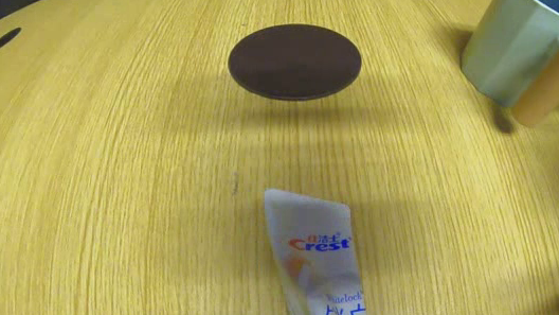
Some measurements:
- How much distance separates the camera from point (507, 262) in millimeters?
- Approximately 154 mm.
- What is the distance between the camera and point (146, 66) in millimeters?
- Roughly 254 mm from the viewpoint.
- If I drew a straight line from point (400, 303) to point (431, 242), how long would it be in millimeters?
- I'd say 42 mm.
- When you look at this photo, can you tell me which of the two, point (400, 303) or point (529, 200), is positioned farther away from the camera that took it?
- Point (529, 200) lies farther out.
